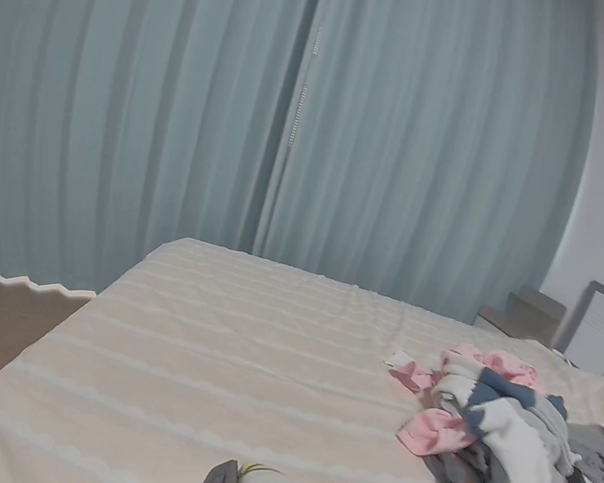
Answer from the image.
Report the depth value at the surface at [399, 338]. 71.5 cm
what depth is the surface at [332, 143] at 118.9 cm
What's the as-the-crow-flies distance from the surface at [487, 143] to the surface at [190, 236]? 142.2 cm
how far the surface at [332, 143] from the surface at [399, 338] 79.1 cm
